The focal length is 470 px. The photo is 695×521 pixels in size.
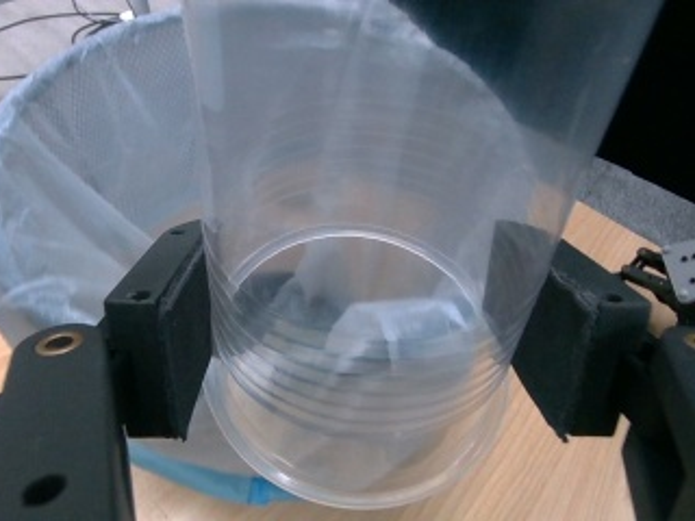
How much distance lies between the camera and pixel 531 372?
0.313ft

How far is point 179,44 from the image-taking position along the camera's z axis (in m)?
0.26

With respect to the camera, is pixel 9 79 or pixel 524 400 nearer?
pixel 524 400

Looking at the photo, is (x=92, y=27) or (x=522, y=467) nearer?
(x=522, y=467)

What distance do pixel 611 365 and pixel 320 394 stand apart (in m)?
0.05

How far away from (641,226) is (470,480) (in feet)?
4.22

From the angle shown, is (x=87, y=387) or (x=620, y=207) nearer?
(x=87, y=387)

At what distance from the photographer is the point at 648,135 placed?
42.14 inches

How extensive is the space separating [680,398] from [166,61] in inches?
10.88

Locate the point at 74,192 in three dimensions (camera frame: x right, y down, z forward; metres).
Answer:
(-0.135, -0.034, 0.226)

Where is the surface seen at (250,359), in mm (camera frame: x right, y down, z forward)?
(-18, 19, 88)

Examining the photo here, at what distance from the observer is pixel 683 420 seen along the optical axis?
0.06 metres

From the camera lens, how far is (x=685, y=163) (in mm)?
1050

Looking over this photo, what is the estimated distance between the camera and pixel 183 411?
81 mm

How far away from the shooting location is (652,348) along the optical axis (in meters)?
0.08

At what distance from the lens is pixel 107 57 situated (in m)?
0.24
